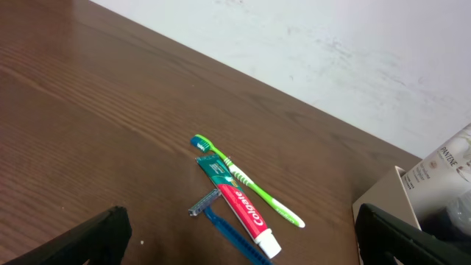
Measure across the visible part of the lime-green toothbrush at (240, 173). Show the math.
Actual size ≈ 18.6 cm
Endpoints: (194, 137), (305, 225)
Size in the image = √((305 - 194)² + (225 - 137)²) = 142 px
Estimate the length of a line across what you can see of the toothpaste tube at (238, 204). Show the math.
Actual size ≈ 2.1 cm
Endpoints: (232, 209), (247, 198)
Size in the image = √((247 - 232)² + (209 - 198)²) = 19 px
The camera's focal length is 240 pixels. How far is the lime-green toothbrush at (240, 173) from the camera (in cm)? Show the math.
Depth = focal length × actual size / size in the image = 240 × 18.6 / 142 = 31.4 cm
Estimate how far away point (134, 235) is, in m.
0.218
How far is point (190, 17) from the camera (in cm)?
55.5
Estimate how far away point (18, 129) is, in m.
0.255
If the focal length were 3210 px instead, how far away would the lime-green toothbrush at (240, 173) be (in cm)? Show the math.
Depth = focal length × actual size / size in the image = 3210 × 18.6 / 142 = 420.5 cm
